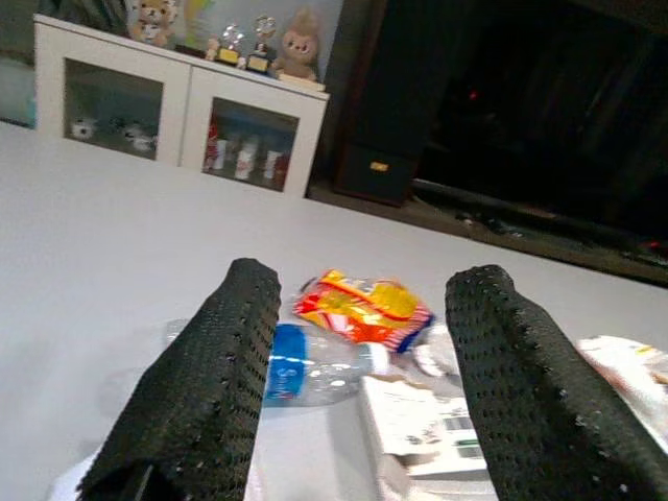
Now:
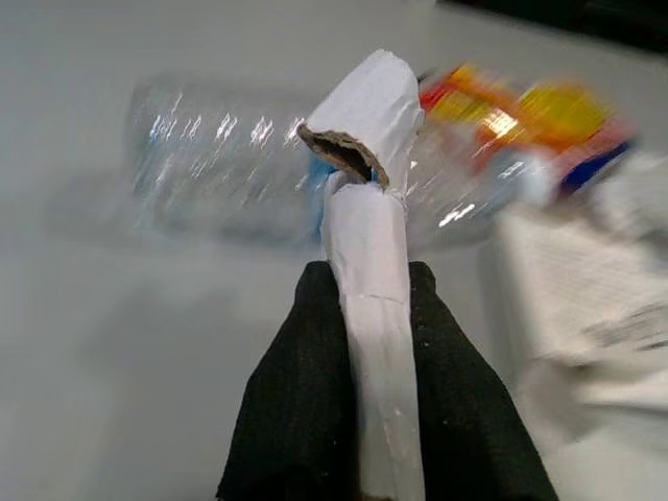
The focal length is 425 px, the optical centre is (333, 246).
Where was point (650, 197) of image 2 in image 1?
[441, 354]
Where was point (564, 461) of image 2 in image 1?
out of view
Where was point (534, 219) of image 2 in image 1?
[380, 378]
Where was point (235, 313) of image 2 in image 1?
hidden
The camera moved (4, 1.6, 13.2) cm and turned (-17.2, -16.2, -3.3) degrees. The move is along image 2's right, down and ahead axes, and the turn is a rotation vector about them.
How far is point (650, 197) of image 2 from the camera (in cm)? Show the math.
In image 1: (441, 354)
Lens distortion: small
Without the rotation = (441, 354) rotated by (17.2, 16.2, 3.3) degrees = (573, 239)
Shift in x = 573 − 650 = -77 px
Pixels from centre = 573 − 333 = 240 px
Depth = (focal length × move right − pixels from centre × move ahead) / shift = (425 × 4 − 240 × 13.2) / (-77) = (1700 − 3168) / (-77) = -1468 / (-77) = 19.1 cm
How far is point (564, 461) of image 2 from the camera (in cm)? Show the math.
In image 1: out of view, so can't triangulate
Depth by eye ≈ 11.2 cm
